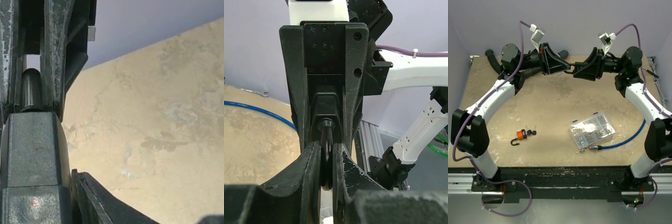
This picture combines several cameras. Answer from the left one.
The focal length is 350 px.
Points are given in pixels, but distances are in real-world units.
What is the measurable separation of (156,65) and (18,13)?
2.071 feet

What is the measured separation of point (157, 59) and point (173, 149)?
0.252 metres

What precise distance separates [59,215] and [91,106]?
2.110 ft

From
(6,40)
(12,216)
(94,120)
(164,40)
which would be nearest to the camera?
(12,216)

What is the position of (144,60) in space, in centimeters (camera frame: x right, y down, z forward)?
(6.9, -11.4, 78.6)

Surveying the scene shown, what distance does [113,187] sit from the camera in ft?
1.880

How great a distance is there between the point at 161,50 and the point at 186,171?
12.82 inches

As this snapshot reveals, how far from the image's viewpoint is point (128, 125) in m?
0.659

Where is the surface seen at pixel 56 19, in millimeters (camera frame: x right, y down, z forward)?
(-24, -41, 149)

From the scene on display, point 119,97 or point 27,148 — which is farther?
point 119,97

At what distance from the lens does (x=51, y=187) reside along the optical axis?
0.096 meters

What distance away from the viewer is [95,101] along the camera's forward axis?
2.426ft

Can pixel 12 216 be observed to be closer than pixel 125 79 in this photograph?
Yes

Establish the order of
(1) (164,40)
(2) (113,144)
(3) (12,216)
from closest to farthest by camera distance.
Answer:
(3) (12,216)
(2) (113,144)
(1) (164,40)

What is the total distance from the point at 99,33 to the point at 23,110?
703mm

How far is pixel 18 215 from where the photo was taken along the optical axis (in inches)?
3.51

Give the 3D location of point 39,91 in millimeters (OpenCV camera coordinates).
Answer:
(-30, -8, 140)

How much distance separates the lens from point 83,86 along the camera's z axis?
0.789 metres

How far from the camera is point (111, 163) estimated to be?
609 mm

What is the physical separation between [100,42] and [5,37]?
697mm

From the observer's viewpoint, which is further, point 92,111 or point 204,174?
point 92,111

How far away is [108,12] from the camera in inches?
30.73

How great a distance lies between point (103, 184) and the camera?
23.02 inches
